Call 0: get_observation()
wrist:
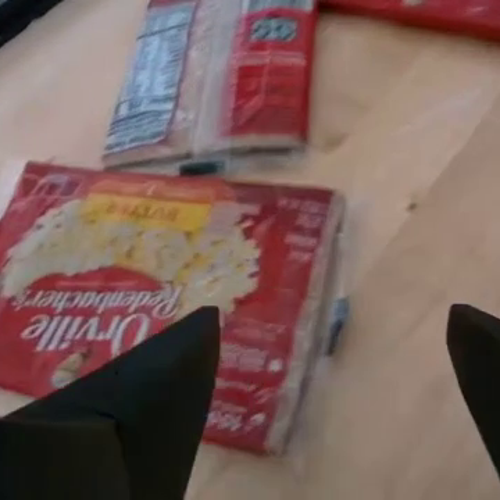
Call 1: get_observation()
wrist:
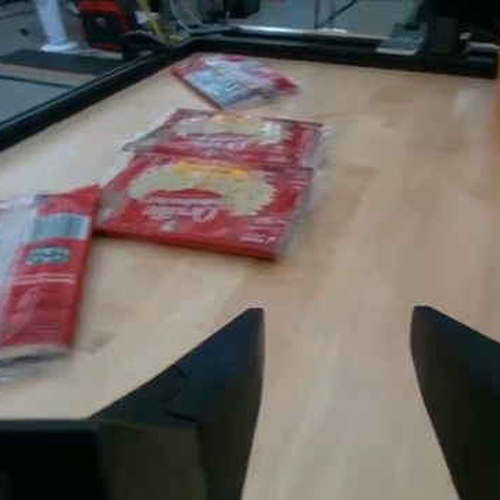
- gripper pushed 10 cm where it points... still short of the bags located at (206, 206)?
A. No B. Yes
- B.
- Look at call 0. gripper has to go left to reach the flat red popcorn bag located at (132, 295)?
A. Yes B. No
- A.
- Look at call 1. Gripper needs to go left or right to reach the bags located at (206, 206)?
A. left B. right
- A.
